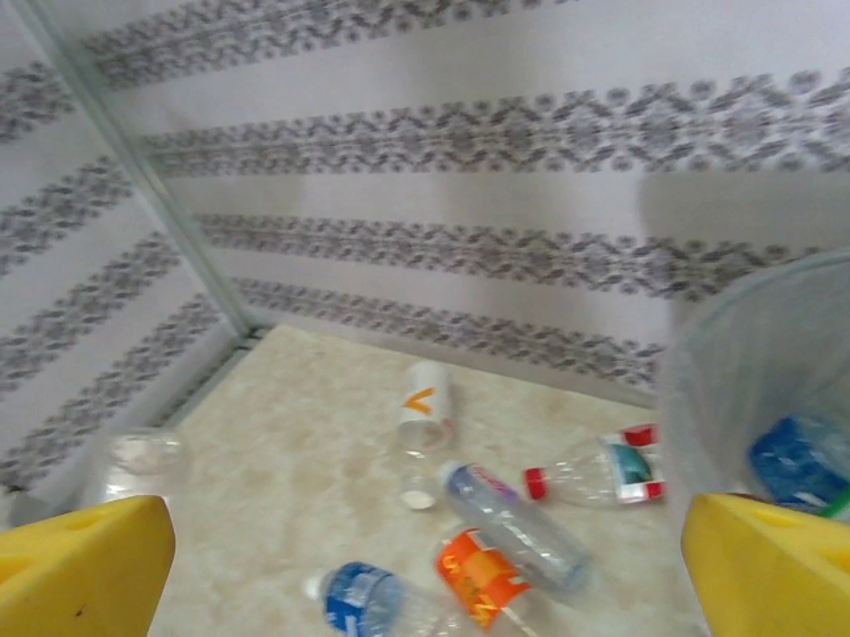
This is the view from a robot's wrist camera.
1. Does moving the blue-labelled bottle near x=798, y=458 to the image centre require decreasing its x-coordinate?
yes
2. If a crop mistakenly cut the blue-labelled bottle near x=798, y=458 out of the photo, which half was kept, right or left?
left
